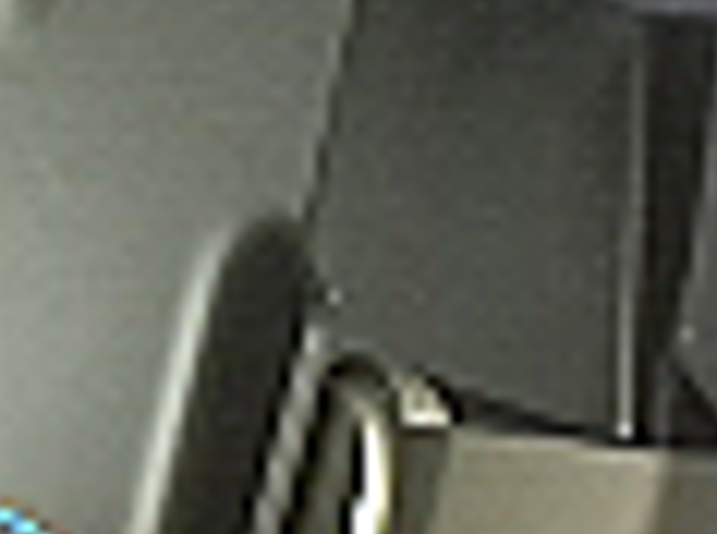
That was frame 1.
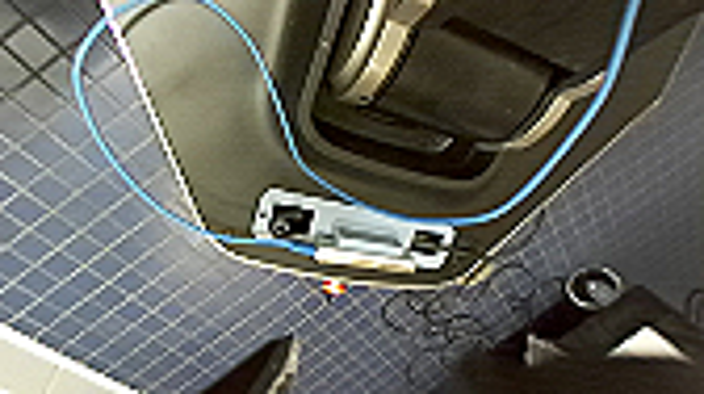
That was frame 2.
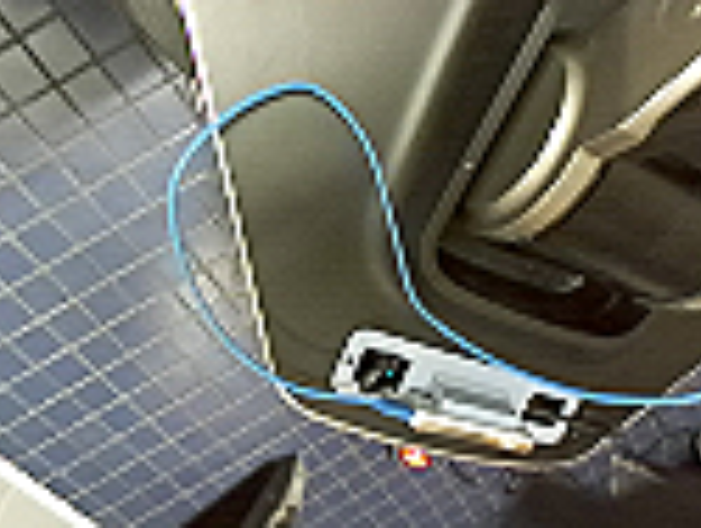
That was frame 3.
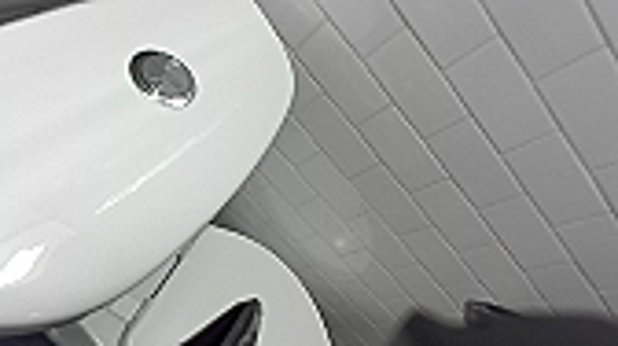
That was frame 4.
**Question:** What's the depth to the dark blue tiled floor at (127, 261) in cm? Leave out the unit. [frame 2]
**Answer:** 67.8

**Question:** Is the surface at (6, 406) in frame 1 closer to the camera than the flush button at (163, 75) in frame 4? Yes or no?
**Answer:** no

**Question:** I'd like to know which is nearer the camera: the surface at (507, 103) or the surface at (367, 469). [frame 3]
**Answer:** surface at (507, 103)

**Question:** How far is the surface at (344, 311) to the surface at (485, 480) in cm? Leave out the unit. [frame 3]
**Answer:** 75.0

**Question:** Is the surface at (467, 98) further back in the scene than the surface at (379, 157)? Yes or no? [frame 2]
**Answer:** no

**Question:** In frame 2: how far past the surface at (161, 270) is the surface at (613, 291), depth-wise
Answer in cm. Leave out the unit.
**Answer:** 29.4

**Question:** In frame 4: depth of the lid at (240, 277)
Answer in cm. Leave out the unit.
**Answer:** 67.5

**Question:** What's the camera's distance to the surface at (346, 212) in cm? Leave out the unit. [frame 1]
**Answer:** 52.8

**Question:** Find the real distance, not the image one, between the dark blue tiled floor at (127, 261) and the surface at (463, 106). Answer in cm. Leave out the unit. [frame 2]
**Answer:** 64.8

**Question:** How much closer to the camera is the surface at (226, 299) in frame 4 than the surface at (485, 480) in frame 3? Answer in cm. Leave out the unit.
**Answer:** 30.7

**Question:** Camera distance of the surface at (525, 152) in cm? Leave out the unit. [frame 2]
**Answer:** 42.2

